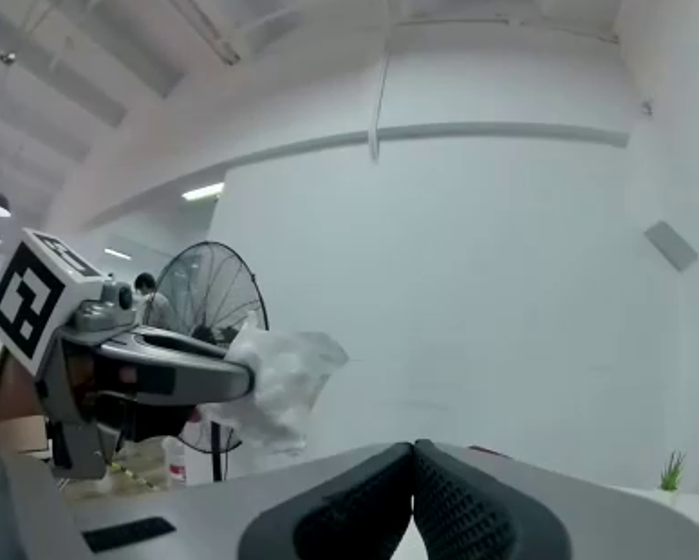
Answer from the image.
Operator: What depth would a depth sensor at the camera report for point (326, 289)?
Robot: 136.9 cm.
Operator: Can the camera see the wad right now? Answer yes or no.
Robot: Yes.
